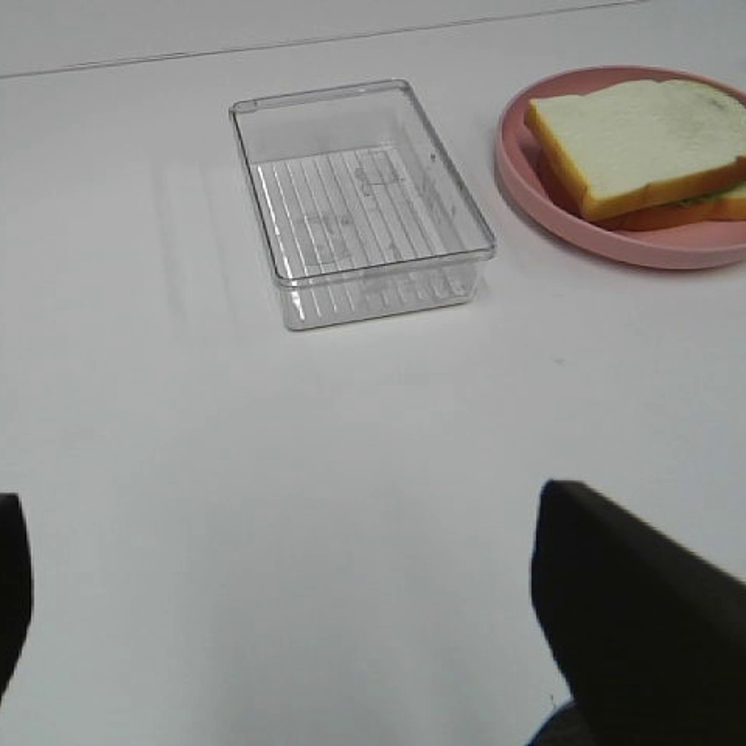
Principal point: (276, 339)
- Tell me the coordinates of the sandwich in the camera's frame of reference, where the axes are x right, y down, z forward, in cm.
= 24.0, -12.3, 50.4
